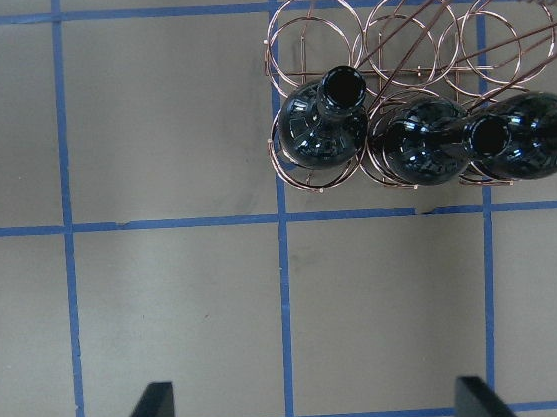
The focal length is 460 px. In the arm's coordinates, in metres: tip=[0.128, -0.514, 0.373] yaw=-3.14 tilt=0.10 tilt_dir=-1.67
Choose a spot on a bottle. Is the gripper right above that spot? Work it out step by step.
Bottle: pixel (324, 117)
Going straight down, the gripper lands at: (285, 271)
Offset right in the picture ≈ 0.022 m
Offset up in the picture ≈ 0.127 m
Picture right, in the arm's axes = (cos(yaw), sin(yaw)) = (cos(-3.14), sin(-3.14)) = (-1.000, -0.002)
Picture up, in the arm's axes = (-sin(yaw), cos(yaw)) = (0.002, -1.000)
Move = offset right × picture right + offset up × picture up = 0.022 × (-1.000, -0.002) + 0.127 × (0.002, -1.000) = (-0.022, -0.127) m
New position = tip + move = (0.128, -0.514) + (-0.022, -0.127) = (0.106, -0.641) m
Distance to move = √((-0.022)² + (-0.127)²) = 0.129 m
Lined up (within 0.02 m)? 0.129 ≥ 0.02, so no
